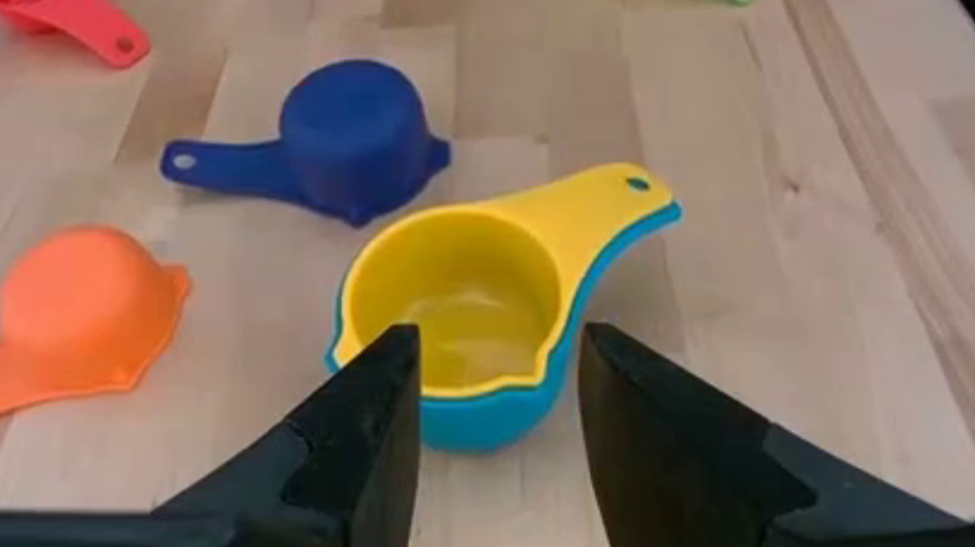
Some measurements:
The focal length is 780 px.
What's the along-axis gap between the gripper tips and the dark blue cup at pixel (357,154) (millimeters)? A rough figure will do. 244 mm
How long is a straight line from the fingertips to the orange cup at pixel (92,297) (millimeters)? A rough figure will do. 255 mm
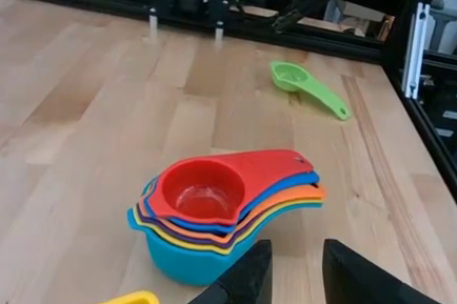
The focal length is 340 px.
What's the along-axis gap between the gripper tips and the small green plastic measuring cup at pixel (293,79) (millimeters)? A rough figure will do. 410 mm
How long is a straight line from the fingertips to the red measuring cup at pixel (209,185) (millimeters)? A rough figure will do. 159 mm
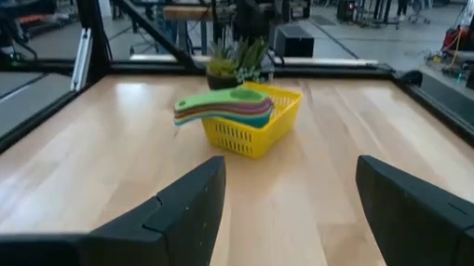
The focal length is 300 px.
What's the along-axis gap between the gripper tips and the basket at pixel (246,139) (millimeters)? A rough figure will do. 288 mm
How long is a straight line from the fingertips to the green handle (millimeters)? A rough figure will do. 354 mm
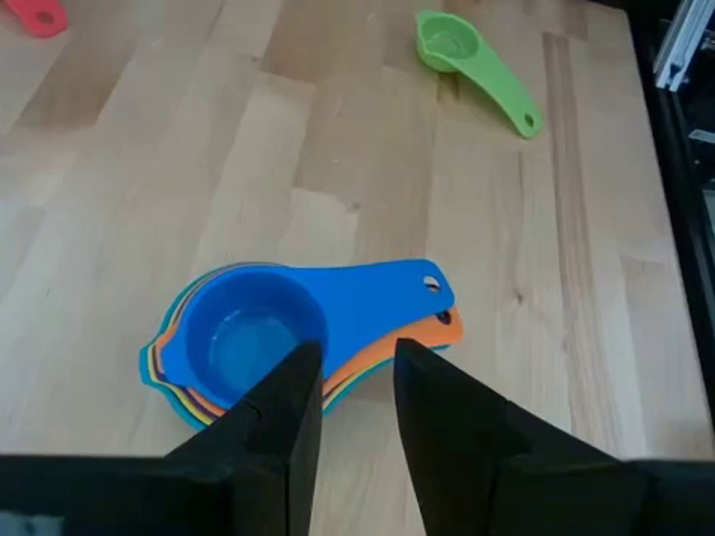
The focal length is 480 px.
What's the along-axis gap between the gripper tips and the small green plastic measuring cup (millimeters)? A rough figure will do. 329 mm
